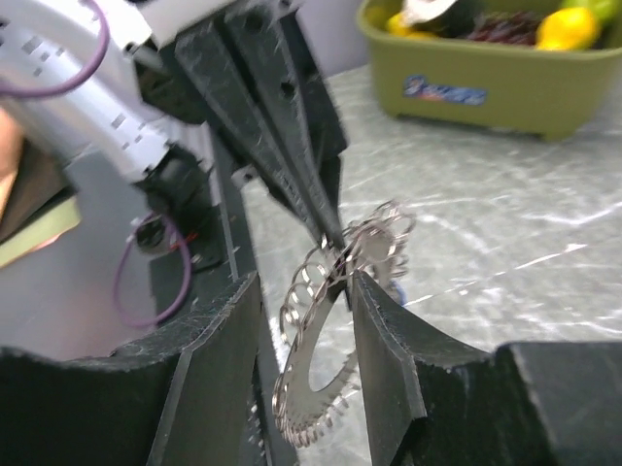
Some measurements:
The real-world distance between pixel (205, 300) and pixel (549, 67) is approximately 0.55 m.
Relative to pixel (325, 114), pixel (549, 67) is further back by 0.25 m.
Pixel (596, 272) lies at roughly 0.48 m from the camera.
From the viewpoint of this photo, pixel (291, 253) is 0.57 m away.
